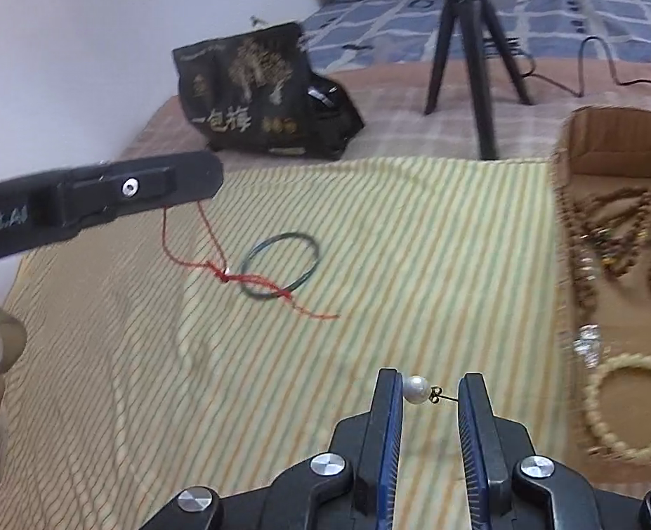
(1) Measure how far pixel (x=142, y=486) and pixel (x=539, y=314) are from each other.
A. 48.0 centimetres B. 79.9 centimetres C. 132.9 centimetres D. 28.9 centimetres
Solution: D
(2) Say the depth of pixel (x=248, y=325).
A. 31.4 centimetres B. 118.2 centimetres C. 61.0 centimetres D. 229.2 centimetres
Solution: A
(3) Which one is more distant from the lens: pixel (x=362, y=502) or pixel (x=63, y=269)?
A. pixel (x=362, y=502) B. pixel (x=63, y=269)
Solution: B
(4) Estimate depth: pixel (x=290, y=157).
A. 22.1 centimetres B. 46.8 centimetres
Solution: B
(5) Is pixel (x=539, y=314) in excess of 15 centimetres from the lens?
A. Yes B. No
Solution: A
(6) From this vantage point, how far off is pixel (x=142, y=486)?
A. 13.3 centimetres B. 48.0 centimetres C. 25.3 centimetres
Solution: C
